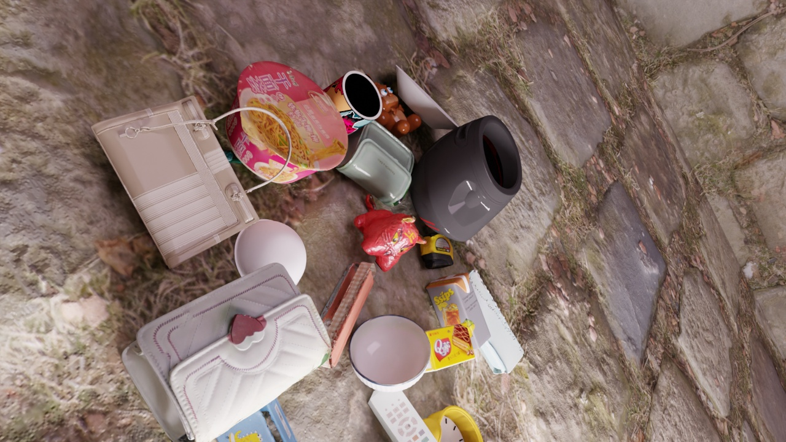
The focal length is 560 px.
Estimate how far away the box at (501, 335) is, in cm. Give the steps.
Edge pixels: (468, 273), (519, 361)
Actual size ~ 19.0 cm
Size in the image = sqrt((519 - 468)**2 + (361 - 273)**2) = 102 px
Depth = focal length * actual size / size in the image = 560 * 19.0 / 102 = 104.3 cm
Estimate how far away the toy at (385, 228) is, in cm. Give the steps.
Edge pixels: (365, 196), (406, 252)
Actual size ~ 11.1 cm
Size in the image = sqrt((406 - 365)**2 + (252 - 196)**2) = 69 px
Depth = focal length * actual size / size in the image = 560 * 11.1 / 69 = 90.1 cm
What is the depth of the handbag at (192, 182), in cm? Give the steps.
Edge pixels: (125, 189), (269, 111)
Actual size ~ 19.5 cm
Size in the image = sqrt((269 - 125)**2 + (189 - 111)**2) = 164 px
Depth = focal length * actual size / size in the image = 560 * 19.5 / 164 = 66.6 cm
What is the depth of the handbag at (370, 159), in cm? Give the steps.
Edge pixels: (348, 139), (410, 184)
Actual size ~ 12.9 cm
Size in the image = sqrt((410 - 348)**2 + (184 - 139)**2) = 77 px
Depth = focal length * actual size / size in the image = 560 * 12.9 / 77 = 93.8 cm
